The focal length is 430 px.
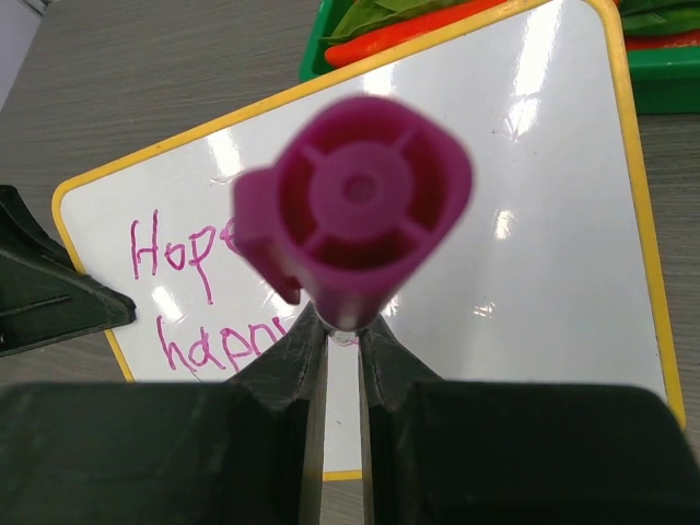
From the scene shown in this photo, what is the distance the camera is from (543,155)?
0.18m

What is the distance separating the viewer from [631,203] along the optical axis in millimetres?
173

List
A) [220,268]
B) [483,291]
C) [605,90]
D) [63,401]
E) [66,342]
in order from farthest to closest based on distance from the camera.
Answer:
[66,342]
[220,268]
[483,291]
[605,90]
[63,401]

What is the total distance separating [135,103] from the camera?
0.48 m

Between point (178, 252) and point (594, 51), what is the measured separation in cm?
21.5

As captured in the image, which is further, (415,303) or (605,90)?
(415,303)

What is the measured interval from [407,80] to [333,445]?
19.0cm

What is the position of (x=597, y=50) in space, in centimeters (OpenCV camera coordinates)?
(9.4, -8.0, 16.1)

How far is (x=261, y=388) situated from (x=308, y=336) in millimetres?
34

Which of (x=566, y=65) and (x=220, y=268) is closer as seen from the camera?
(x=566, y=65)

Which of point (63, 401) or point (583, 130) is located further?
point (583, 130)

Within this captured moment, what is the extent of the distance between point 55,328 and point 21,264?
4.2 cm

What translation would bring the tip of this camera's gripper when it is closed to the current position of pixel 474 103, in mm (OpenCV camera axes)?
(53, -84, 27)

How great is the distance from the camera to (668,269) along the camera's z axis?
0.789ft

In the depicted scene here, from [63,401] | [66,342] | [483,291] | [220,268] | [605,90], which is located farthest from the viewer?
[66,342]

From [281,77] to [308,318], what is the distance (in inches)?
13.52

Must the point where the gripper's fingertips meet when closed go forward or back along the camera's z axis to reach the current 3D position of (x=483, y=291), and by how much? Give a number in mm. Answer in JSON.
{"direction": "forward", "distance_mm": 47}

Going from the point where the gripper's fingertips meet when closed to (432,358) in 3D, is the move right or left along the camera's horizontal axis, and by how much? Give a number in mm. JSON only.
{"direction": "right", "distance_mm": 43}

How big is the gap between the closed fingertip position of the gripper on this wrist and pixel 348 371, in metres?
0.09

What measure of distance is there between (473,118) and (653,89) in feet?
0.47

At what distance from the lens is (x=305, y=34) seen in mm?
409

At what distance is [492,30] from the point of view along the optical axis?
0.549ft

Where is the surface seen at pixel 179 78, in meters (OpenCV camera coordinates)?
(-0.187, -0.200, 0.462)

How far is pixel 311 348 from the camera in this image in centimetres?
9.9

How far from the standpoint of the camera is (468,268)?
19.5 centimetres

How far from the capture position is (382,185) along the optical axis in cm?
5.4

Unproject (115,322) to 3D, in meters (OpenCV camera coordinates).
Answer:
(-0.140, 0.036, 0.252)
